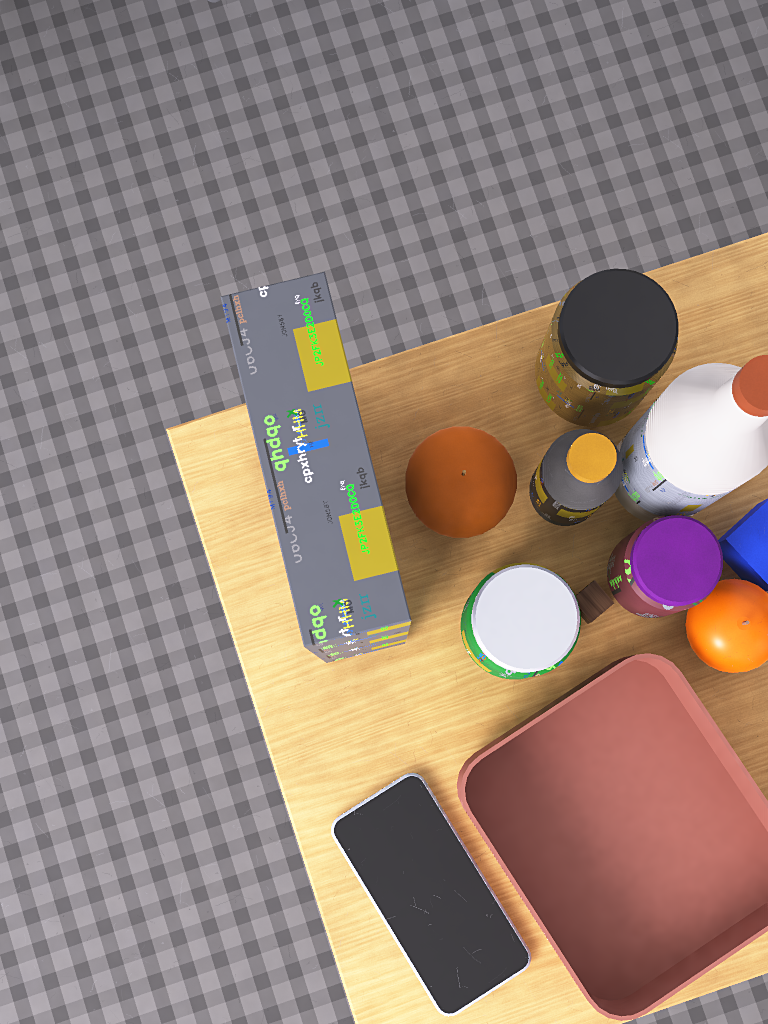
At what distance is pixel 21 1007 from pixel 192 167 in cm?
114.5

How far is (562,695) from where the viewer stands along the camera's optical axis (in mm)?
1045

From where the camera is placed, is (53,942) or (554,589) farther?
(53,942)

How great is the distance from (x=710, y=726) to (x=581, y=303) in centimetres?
30.1

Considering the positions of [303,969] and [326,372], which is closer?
[326,372]

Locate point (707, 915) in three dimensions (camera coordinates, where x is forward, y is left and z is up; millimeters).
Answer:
(1025, -226, -282)

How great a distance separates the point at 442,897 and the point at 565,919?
3.45 inches

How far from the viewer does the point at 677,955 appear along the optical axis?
1.021m

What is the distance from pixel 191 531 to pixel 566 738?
3.331 feet

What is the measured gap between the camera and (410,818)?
1029 millimetres

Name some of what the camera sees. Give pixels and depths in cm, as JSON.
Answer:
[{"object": "jar", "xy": [606, 347], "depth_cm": 94.4}]

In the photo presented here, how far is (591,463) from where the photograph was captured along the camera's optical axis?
0.922 m

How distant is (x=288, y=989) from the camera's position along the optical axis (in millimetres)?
1891

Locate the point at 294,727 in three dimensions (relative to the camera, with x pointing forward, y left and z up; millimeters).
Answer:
(1046, 64, -154)

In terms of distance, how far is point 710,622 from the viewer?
1.001 meters

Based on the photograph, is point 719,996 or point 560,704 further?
point 719,996

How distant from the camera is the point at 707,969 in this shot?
97.0 cm

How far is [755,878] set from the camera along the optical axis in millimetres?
1028
